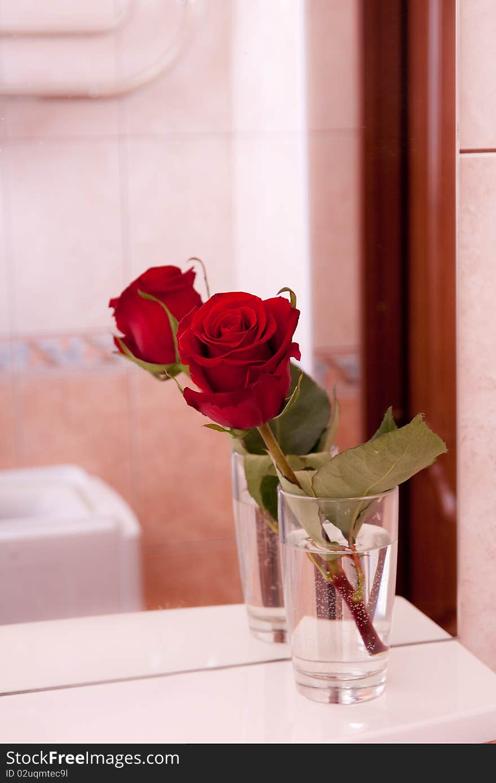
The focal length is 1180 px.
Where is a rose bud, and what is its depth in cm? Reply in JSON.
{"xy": [238, 357], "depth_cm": 64.9}
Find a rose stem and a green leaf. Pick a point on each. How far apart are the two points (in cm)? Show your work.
Rose stem: pixel (339, 574), depth: about 71.1 cm
Green leaf: pixel (379, 462), depth: about 68.3 cm
Gap in the image plane: about 7.2 cm
Depth gap = 71.1 - 68.3 = 2.8 cm
Total distance = sqrt(gap in the image plane^2 + depth gap^2) = sqrt(7.2^2 + 2.8^2) = 7.7 cm
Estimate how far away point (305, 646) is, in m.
0.727
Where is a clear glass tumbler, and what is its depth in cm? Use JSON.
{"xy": [339, 592], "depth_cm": 71.3}
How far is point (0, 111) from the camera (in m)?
0.774
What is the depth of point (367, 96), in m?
0.841
